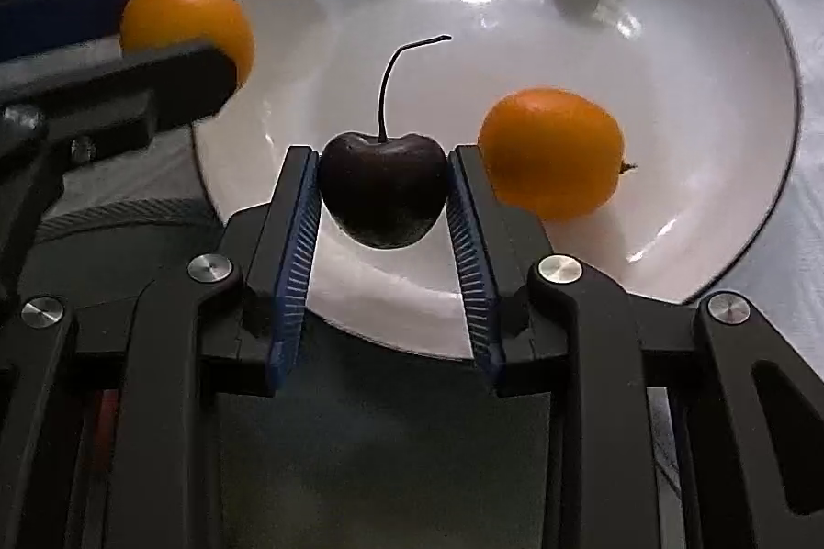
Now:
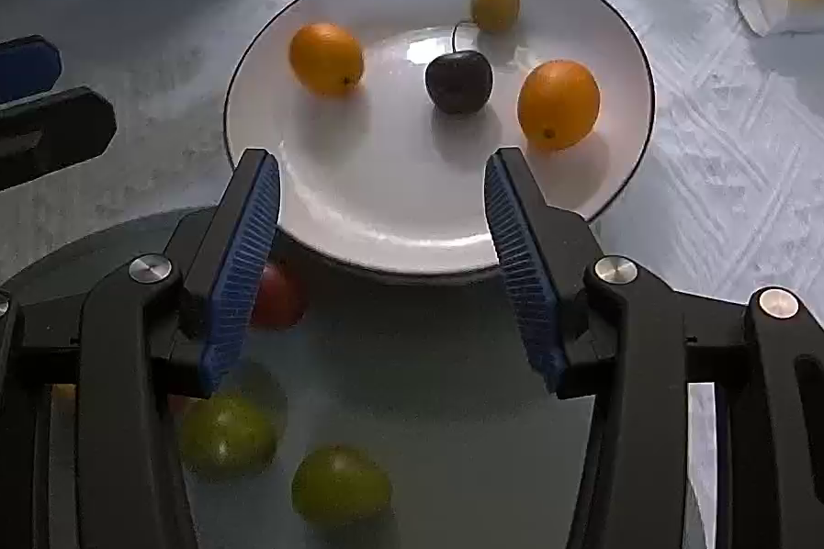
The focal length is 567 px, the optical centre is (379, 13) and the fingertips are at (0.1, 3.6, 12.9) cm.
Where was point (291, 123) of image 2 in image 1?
[312, 74]
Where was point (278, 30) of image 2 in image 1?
out of view
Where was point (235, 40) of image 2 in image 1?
out of view
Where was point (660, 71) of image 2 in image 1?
[795, 42]
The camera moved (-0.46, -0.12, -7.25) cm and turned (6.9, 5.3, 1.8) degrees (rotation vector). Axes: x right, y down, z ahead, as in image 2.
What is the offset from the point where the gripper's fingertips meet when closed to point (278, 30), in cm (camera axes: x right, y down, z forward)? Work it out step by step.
In image 1: out of view, so can't triangulate
Depth by eye ≈ 27.1 cm
Right of the camera = (x − centre x) × depth ÷ focal length = (278 − 379) × 27.1 ÷ 567 = -4.8 cm
Down from the camera = (y − centre y) × depth ÷ focal length = (30 − 13) × 27.1 ÷ 567 = 0.8 cm
Offset = (right, down, depth) − fingertips = (-4.8, 0.8, 27.1) − (0.1, 3.6, 12.9) = (-4.9, -2.8, 14.2) cm
If I closed now, would that point be between the fingertips? no
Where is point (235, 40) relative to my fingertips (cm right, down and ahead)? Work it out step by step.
In image 1: out of view, so can't triangulate
Depth by eye ≈ 31.3 cm
Right of the camera ≈ -8.1 cm
Down from the camera ≈ 1.5 cm
Offset = (right, down, depth) − fingertips = (-8.1, 1.5, 31.3) − (0.1, 3.6, 12.9) = (-8.2, -2.1, 18.4) cm
If I closed now, would that point be between the fingertips? no
